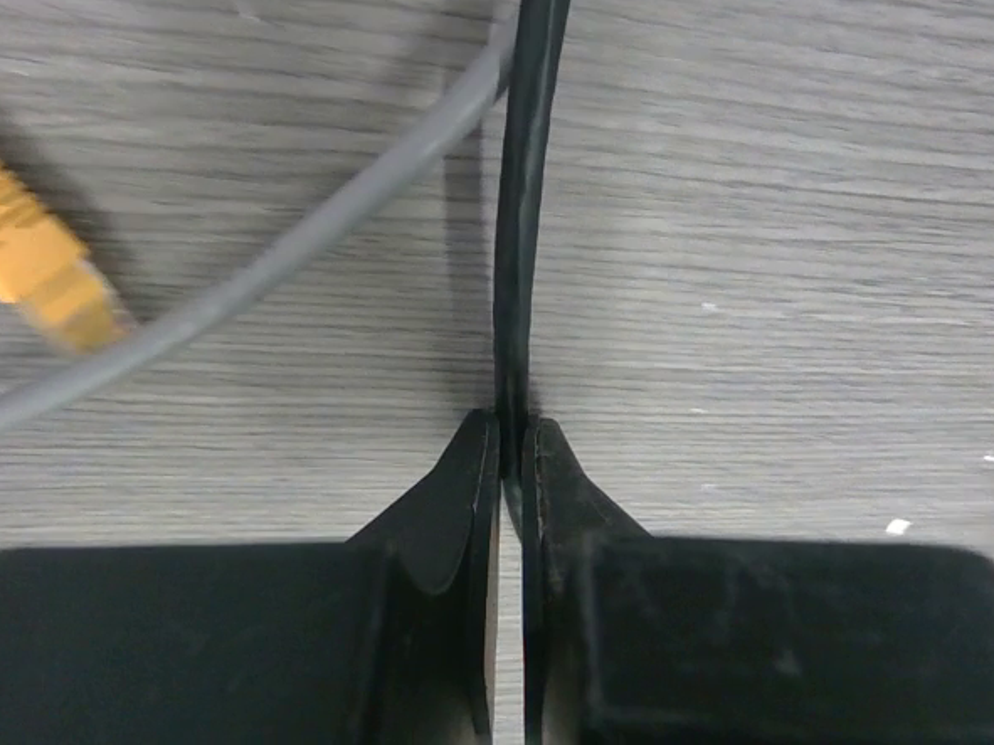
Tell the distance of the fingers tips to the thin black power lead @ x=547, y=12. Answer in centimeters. Approximately 8.0 cm
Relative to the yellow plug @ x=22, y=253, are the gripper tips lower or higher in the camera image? Lower
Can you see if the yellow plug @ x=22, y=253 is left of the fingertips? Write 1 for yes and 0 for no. 1
